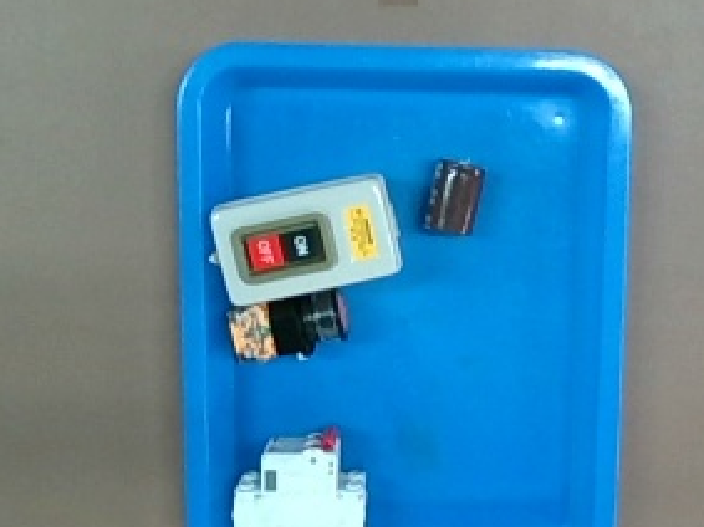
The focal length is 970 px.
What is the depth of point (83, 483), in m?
0.603
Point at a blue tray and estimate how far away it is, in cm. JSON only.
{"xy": [468, 391], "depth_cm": 61.4}
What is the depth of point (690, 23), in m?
0.592
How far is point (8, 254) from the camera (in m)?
0.579
